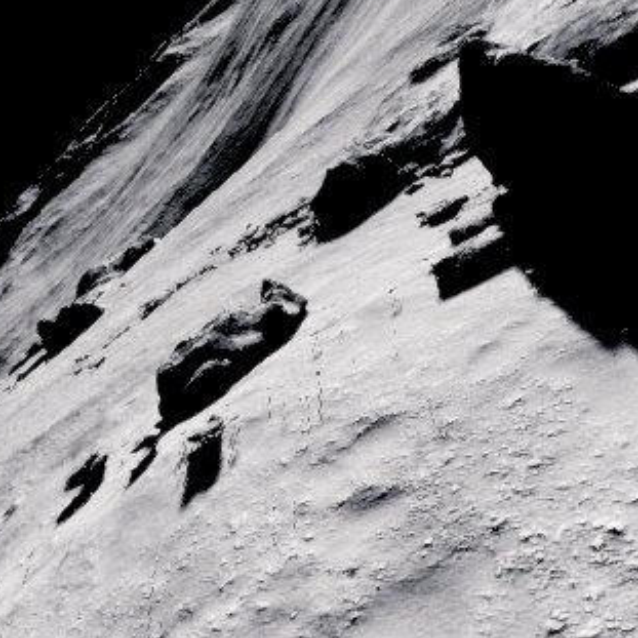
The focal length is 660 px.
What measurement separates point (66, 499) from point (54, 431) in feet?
33.6

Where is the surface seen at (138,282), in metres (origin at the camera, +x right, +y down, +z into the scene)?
(-14.49, -2.90, 51.96)

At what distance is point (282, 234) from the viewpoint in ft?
101

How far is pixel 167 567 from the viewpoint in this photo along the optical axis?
6651 mm

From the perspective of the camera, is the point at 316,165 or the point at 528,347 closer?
the point at 528,347

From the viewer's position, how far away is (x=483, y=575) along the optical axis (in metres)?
4.36

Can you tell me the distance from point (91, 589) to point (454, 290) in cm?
573

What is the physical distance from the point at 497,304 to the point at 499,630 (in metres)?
4.24

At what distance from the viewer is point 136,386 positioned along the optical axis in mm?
19402

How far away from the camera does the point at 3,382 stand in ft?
188

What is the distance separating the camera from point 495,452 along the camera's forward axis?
17.5ft

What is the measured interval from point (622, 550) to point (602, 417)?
128cm

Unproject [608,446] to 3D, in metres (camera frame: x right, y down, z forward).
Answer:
(2.06, 0.92, 4.76)

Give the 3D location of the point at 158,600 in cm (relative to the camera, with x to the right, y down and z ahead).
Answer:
(-156, 273, 628)

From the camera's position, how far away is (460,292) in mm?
8481

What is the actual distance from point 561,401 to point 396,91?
33.6m

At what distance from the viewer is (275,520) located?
6.15 metres

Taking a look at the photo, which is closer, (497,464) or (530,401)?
(497,464)

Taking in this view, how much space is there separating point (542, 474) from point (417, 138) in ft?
68.9

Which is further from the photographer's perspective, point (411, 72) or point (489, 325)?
point (411, 72)

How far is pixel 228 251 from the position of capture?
35.0 metres

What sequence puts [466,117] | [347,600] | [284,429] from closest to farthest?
[347,600] < [284,429] < [466,117]

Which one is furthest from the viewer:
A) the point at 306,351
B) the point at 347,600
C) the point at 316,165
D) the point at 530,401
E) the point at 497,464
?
the point at 316,165
